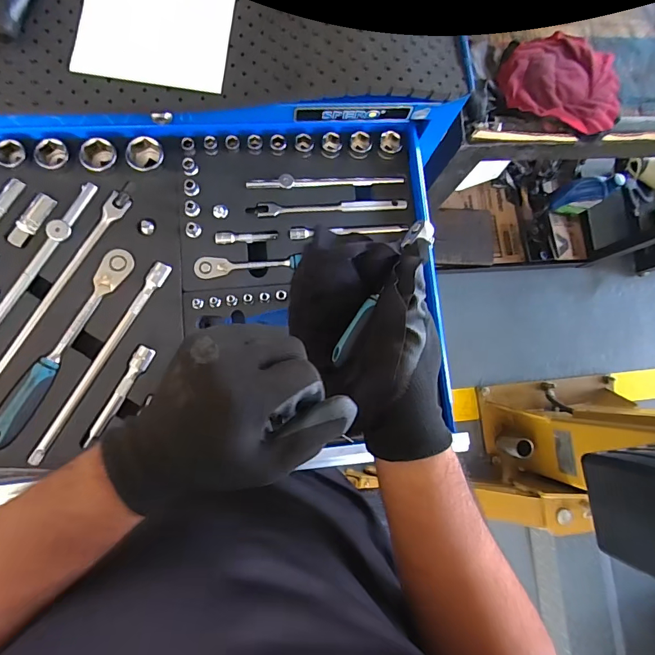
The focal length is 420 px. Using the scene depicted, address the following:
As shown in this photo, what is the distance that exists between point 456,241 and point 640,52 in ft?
2.360

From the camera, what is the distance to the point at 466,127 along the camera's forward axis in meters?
0.622

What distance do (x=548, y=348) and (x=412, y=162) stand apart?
1.252m

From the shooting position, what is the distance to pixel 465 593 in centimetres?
30.8

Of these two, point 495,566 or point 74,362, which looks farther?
point 74,362

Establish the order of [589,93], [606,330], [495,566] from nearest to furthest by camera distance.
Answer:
1. [495,566]
2. [589,93]
3. [606,330]

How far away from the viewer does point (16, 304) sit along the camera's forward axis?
0.464m

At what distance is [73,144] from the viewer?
487 millimetres

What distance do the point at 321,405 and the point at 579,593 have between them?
167.5 cm

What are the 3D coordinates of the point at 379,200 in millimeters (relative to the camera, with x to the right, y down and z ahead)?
(66, -162, 532)

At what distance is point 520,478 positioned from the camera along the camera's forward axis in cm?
135.6

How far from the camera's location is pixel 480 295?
1577 mm

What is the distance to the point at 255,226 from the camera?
50.7cm

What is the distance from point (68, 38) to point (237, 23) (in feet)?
0.576

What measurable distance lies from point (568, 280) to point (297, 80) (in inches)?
54.04

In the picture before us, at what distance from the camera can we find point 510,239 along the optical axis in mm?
1490

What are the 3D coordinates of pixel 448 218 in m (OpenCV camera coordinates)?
(0.399, -0.360, 1.380)

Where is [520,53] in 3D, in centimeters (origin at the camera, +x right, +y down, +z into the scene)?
(29.5, -41.9, 63.8)

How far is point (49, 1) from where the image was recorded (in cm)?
43.6

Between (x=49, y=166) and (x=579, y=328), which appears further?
(x=579, y=328)

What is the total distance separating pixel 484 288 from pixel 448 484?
136.5 cm

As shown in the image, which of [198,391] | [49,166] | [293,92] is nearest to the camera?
[198,391]

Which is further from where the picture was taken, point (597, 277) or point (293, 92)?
point (597, 277)
